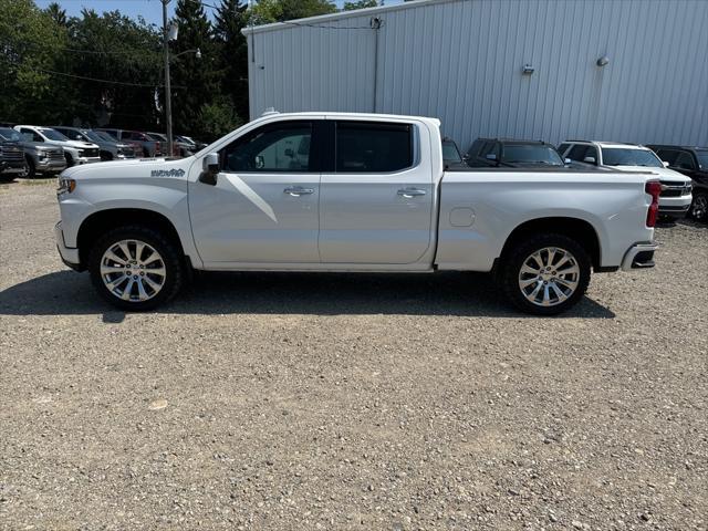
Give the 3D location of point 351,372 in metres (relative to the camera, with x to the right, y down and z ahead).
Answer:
(-0.02, 0.79, 3.89)

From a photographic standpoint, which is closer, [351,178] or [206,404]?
[206,404]

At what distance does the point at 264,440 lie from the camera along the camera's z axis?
9.90ft

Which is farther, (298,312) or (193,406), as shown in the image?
(298,312)

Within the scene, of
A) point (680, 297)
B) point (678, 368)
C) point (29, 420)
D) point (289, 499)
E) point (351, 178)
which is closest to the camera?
point (289, 499)

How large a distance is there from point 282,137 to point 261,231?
0.90 m

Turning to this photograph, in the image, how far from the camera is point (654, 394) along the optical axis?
12.1ft

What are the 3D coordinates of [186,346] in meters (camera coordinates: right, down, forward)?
(-1.35, 0.66, 4.26)

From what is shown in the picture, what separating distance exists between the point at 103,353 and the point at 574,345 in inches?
152

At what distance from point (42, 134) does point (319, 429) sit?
21875 mm

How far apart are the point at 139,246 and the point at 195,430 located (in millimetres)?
2396

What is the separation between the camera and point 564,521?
2.43 metres

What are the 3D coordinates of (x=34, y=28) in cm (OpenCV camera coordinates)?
(-2813, -2092, 4653)

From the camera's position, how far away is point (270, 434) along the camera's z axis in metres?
3.09

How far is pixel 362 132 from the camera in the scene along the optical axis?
500cm

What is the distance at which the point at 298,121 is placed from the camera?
495cm

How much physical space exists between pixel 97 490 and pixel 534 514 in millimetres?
2100

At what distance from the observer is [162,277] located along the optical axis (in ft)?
16.4

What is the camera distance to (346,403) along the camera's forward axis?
3455 millimetres

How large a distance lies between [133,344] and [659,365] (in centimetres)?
421

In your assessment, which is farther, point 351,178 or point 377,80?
point 377,80

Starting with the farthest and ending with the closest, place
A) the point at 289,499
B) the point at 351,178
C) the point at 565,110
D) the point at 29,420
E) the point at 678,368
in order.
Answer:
the point at 565,110 > the point at 351,178 > the point at 678,368 > the point at 29,420 > the point at 289,499

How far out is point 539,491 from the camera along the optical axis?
264cm
